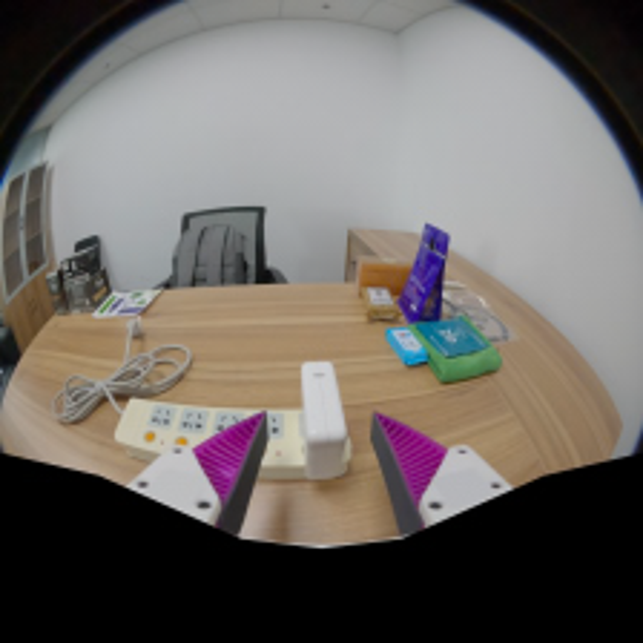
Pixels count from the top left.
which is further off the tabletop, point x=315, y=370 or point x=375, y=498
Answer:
The one that's higher is point x=315, y=370.
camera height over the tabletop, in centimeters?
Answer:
The camera is 25.3 centimetres above the tabletop.
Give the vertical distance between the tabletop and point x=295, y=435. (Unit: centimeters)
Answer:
Relative to the tabletop, the height of point x=295, y=435 is 3.4 centimetres.
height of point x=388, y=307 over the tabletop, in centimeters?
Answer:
Relative to the tabletop, the height of point x=388, y=307 is 3.0 centimetres.
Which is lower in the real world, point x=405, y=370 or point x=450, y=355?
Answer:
Of point x=405, y=370 and point x=450, y=355, point x=405, y=370 is lower.
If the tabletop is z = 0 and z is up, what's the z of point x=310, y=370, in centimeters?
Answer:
Measured up from the tabletop, point x=310, y=370 is at 11.6 centimetres.
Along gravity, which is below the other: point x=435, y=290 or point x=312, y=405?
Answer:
Of point x=435, y=290 and point x=312, y=405, point x=435, y=290 is lower.
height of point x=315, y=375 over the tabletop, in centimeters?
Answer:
Measured up from the tabletop, point x=315, y=375 is at 11.5 centimetres.
